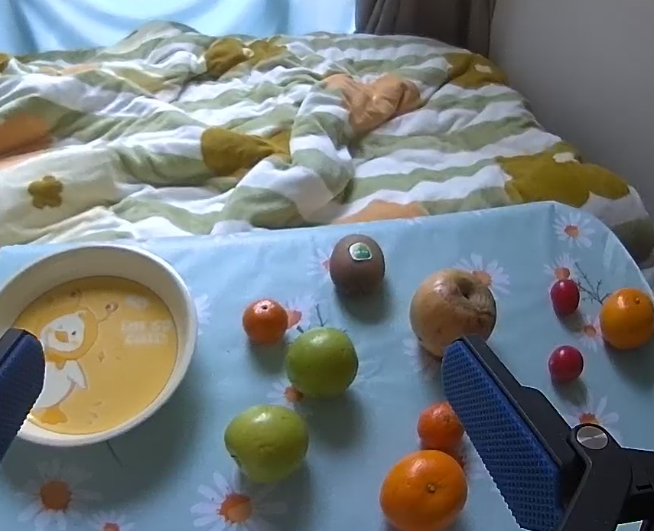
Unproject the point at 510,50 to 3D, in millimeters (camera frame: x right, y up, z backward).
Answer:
(595, 631, -1278)

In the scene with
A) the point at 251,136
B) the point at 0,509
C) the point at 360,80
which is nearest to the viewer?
the point at 0,509

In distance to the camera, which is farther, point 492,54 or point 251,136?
point 492,54

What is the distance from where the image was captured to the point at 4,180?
69.8cm

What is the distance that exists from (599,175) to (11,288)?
33.01 inches

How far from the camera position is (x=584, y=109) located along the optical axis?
102.4cm

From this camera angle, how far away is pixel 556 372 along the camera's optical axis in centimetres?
36.8

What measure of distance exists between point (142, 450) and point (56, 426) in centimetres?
7.1

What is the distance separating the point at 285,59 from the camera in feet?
3.630

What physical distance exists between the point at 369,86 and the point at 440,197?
422 mm

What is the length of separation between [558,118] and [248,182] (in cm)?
91.5

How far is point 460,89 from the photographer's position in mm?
1082

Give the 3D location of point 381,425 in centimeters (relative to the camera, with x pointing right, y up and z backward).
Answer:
(4.5, -12.3, -34.9)

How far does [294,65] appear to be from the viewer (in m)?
1.106

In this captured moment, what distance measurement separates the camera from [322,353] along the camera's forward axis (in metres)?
0.335

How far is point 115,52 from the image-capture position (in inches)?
43.99

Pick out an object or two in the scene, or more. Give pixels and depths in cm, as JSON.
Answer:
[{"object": "cream bowl", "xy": [85, 339], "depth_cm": 36.6}, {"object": "kiwi", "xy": [356, 262], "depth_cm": 41.3}, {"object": "wrinkled brown apple", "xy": [451, 308], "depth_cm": 35.0}]

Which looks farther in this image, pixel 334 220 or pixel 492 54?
pixel 492 54
